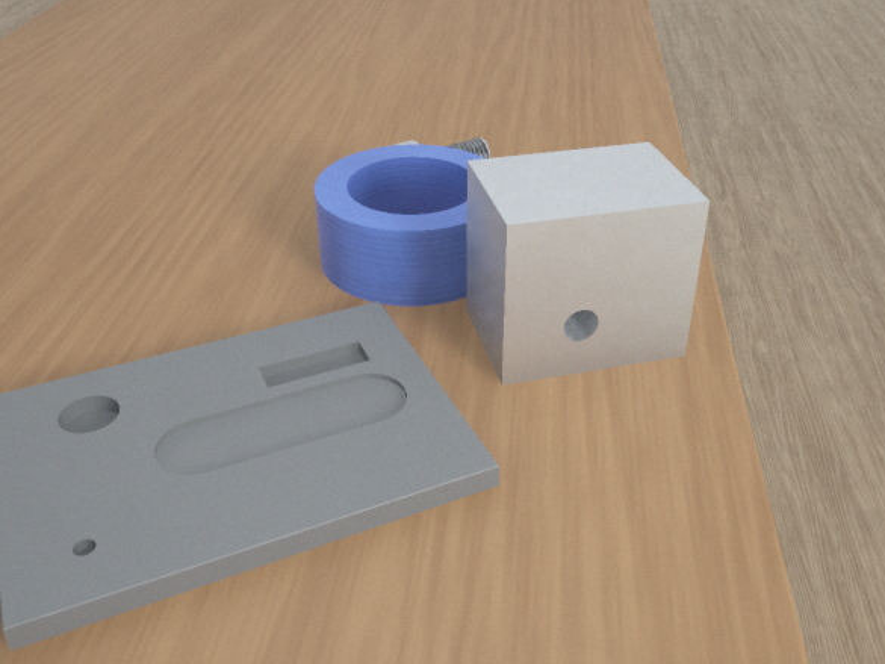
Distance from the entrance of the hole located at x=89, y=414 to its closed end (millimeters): 9
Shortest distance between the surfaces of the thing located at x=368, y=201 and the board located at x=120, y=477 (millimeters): 14
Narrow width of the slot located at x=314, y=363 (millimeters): 17
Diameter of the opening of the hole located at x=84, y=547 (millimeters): 9
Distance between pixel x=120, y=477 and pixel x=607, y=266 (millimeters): 236
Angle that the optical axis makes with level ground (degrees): 35
